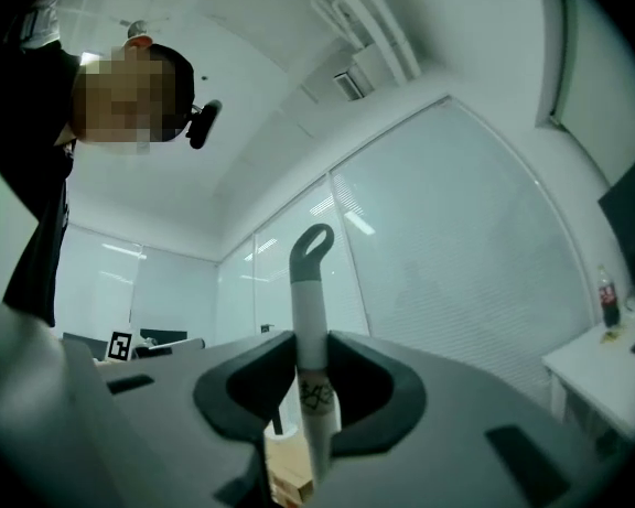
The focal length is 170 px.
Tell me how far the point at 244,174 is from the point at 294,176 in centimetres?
134.1

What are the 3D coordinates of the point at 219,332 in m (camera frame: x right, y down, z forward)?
(-1.301, 1.044, 1.932)

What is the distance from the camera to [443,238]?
695 millimetres

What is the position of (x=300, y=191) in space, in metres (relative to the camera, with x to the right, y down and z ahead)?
(-0.156, -0.572, 1.458)

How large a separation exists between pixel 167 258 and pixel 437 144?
3.057m

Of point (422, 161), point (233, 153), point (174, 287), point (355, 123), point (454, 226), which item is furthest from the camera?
point (233, 153)

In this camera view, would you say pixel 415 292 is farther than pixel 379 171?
No

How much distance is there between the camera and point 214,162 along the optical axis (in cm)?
205.8

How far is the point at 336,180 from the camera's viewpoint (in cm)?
123.7

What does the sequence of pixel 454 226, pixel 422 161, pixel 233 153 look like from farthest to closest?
pixel 233 153 > pixel 422 161 > pixel 454 226

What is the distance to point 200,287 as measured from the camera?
2.083 meters

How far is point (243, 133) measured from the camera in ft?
5.910

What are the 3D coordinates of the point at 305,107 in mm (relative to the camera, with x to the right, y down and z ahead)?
(-152, -1848, 1700)

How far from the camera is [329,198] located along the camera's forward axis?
1.247m

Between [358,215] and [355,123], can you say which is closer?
[358,215]

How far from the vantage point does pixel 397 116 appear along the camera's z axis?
0.955 m

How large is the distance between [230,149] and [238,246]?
4.522ft

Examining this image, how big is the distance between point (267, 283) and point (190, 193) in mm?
2225

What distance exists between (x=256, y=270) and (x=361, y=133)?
1599 mm

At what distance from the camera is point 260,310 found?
149.0 cm

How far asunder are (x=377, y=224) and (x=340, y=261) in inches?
13.06

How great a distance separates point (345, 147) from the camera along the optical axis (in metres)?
1.231

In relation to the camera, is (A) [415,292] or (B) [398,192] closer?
(A) [415,292]
